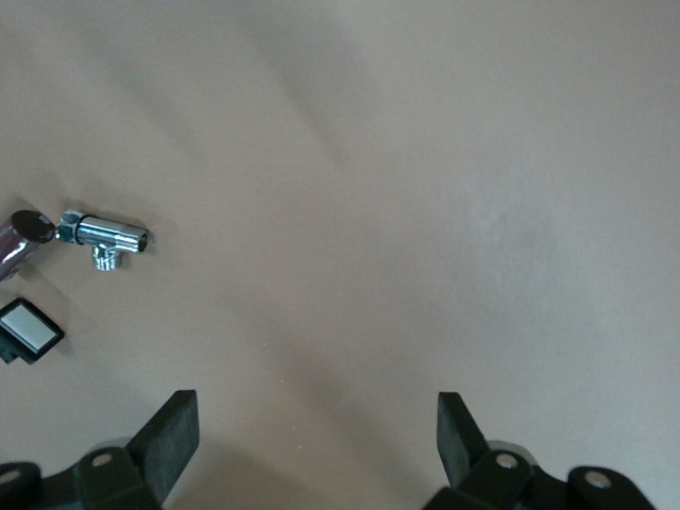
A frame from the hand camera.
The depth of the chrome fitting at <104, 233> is 0.299 meters.
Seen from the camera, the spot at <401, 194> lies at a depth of 0.285 meters.
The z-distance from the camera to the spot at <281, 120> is 0.270 meters.
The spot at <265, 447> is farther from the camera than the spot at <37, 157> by 0.117 meters.
